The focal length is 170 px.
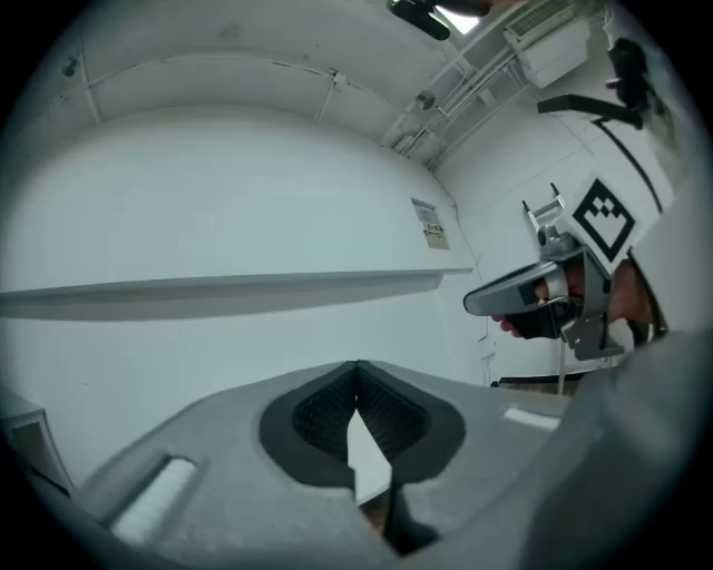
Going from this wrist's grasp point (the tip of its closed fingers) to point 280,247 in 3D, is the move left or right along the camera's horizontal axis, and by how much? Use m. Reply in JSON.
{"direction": "left", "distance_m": 0.358}

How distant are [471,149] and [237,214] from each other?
102.83 inches

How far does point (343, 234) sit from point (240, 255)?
531 millimetres

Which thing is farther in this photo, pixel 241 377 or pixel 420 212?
pixel 420 212

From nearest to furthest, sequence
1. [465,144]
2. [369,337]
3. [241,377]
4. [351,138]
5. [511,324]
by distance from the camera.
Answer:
[511,324]
[241,377]
[369,337]
[351,138]
[465,144]

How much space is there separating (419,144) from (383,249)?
1747 millimetres

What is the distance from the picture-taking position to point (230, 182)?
2.170 ft

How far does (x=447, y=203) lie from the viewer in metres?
1.88

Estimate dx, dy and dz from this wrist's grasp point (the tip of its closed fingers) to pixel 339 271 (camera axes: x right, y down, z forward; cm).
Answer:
(-10.0, -11.8, 71.4)

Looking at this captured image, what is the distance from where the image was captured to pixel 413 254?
1170 mm

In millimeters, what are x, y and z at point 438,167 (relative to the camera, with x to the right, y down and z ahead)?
(1140, -1657, 1969)

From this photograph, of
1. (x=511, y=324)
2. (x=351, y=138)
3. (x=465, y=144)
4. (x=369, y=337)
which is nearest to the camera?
(x=511, y=324)

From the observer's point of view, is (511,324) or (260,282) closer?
(511,324)

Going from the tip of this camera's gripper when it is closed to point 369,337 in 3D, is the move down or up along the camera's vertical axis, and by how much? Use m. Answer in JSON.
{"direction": "down", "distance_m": 0.272}

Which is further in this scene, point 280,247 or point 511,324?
point 280,247

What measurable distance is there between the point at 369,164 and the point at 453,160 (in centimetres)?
142.3

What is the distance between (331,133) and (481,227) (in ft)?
6.15

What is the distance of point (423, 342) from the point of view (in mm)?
1190

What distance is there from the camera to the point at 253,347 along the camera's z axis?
67.9cm

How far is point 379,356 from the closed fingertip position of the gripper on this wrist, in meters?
0.96

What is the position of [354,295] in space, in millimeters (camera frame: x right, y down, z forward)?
(-18, 70, 1013)

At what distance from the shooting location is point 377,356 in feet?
3.19

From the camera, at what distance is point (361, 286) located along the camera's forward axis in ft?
3.47

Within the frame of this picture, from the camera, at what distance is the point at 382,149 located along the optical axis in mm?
1533

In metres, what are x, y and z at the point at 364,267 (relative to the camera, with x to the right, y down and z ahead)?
(0.038, -0.090, 0.910)

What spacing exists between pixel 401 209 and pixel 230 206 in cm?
117.6

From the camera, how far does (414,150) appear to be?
5.748 feet
